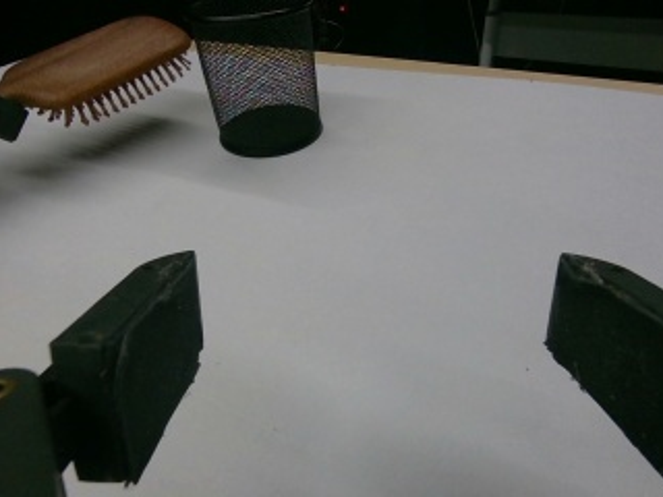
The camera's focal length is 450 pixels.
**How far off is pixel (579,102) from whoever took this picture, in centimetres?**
I'd say 37.0 centimetres.

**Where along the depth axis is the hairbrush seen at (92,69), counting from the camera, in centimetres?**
Somewhere near 32.0 centimetres.

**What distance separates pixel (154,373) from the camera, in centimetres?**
Pixel (154,373) sits about 7.3 centimetres away.

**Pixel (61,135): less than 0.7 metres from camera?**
Yep

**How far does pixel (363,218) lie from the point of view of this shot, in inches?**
I'd say 10.7 inches.

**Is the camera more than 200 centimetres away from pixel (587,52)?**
Nope

